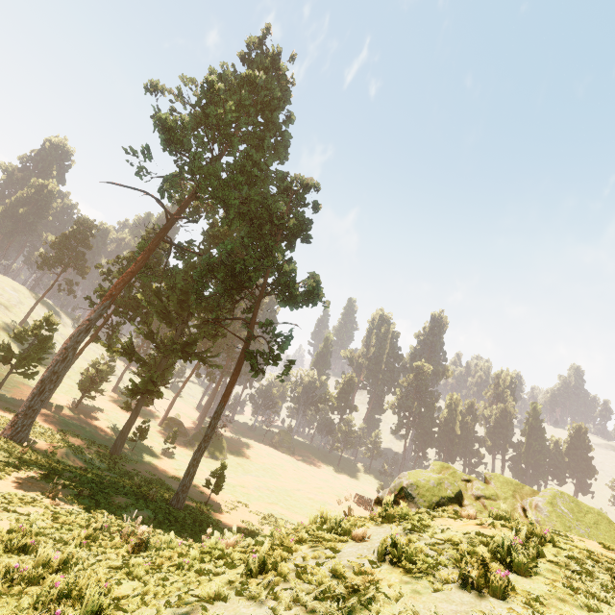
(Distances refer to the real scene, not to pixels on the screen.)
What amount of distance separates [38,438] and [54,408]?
14.3m

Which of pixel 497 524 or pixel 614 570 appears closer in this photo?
pixel 614 570

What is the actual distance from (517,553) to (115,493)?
21.7m

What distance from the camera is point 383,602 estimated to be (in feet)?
12.8

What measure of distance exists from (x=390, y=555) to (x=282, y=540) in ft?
7.89

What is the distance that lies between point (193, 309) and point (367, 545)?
2977cm

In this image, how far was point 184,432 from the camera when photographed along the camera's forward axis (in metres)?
55.4

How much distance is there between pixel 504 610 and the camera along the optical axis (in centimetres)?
370

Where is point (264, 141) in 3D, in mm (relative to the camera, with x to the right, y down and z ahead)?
(-3881, -15043, 27906)

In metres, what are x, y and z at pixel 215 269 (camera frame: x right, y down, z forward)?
(-7.66, -3.17, 25.66)

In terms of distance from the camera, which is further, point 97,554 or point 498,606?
point 97,554

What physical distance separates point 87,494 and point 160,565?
13.6m

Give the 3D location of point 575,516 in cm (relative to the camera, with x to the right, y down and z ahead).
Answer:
(830, 648, 953)

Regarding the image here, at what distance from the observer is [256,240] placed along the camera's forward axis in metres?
26.6

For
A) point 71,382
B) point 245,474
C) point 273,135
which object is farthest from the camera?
point 71,382

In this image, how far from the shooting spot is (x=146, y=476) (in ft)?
95.3

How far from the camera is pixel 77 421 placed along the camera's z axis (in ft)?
115

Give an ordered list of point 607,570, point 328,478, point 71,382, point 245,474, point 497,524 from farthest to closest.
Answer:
point 328,478, point 71,382, point 245,474, point 497,524, point 607,570

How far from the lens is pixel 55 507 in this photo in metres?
12.2

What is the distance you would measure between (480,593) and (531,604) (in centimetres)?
56

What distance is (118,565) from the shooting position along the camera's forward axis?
6.10 m

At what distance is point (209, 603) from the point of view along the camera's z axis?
4.20 m

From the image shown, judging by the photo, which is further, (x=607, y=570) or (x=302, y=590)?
(x=607, y=570)
